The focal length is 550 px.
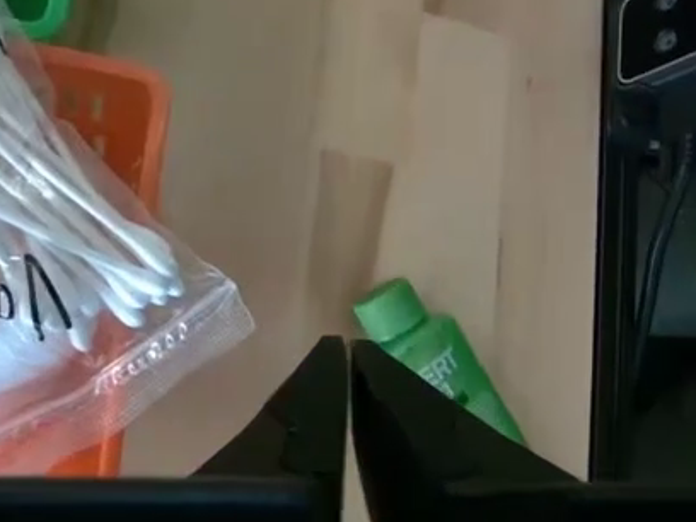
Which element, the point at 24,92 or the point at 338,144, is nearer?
the point at 24,92

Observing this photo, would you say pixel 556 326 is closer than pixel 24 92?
No

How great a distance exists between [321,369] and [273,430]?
22mm

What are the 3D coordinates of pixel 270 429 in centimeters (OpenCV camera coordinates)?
(-1.0, 2.1, 6.8)

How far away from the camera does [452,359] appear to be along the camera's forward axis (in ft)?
0.684

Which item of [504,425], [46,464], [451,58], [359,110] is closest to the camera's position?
[46,464]

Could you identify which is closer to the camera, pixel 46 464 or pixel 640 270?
pixel 46 464

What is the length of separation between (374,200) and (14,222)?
146 mm

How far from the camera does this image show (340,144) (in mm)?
230

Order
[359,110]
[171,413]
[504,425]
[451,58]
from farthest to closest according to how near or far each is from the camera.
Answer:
[451,58], [359,110], [504,425], [171,413]

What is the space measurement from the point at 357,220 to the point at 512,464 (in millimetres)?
171

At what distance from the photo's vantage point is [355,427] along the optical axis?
9.0 cm

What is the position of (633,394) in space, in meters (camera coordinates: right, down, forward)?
(0.133, 0.063, 0.269)

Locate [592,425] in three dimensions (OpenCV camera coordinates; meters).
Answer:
(0.110, 0.075, 0.258)

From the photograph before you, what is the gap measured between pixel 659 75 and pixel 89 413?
25.3 centimetres

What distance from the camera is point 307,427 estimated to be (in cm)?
6.9

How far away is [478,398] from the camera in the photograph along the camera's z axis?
0.211 m

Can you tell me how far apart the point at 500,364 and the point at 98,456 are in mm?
171

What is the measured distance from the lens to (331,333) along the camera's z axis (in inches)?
8.57

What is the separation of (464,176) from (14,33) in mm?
181

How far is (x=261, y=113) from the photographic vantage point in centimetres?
21.9

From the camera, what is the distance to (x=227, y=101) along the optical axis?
214mm

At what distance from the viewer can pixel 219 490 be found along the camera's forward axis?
0.034m
